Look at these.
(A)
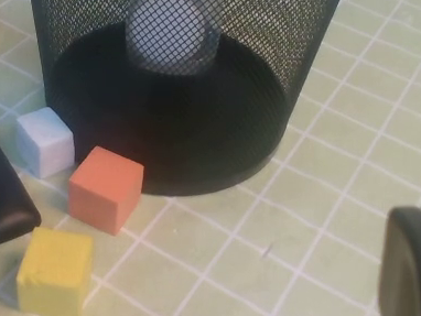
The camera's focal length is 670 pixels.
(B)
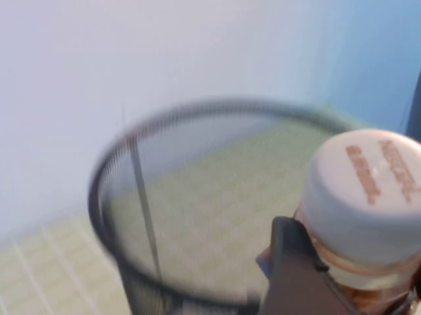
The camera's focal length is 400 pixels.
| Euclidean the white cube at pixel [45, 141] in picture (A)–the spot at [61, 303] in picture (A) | 11.5 centimetres |
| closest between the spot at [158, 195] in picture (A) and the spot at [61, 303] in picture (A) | The spot at [61, 303] in picture (A) |
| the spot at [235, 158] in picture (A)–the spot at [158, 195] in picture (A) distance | 6.0 centimetres |
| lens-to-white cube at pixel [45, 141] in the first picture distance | 44.4 centimetres |
